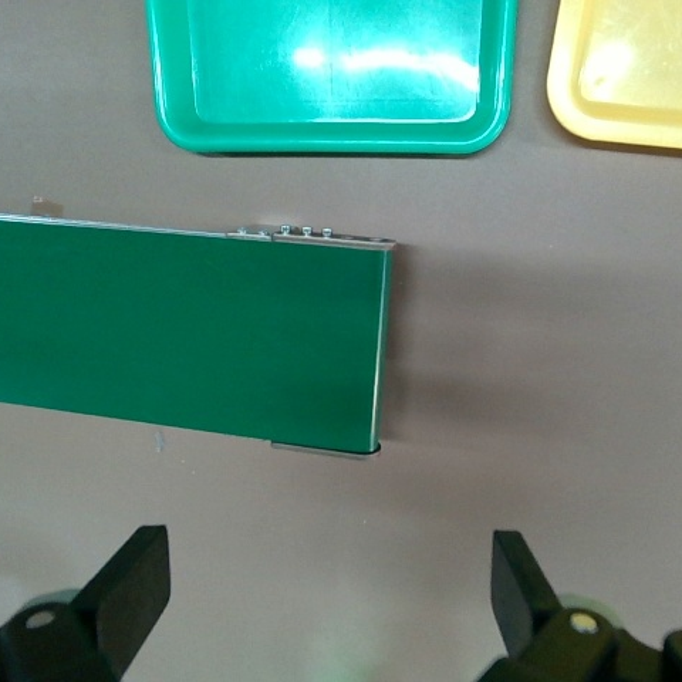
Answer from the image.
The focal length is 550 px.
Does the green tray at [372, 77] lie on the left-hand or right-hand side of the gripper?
right
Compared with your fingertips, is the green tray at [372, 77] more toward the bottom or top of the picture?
top
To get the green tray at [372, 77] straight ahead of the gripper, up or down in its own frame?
up
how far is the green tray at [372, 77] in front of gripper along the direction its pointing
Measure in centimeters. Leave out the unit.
25.5
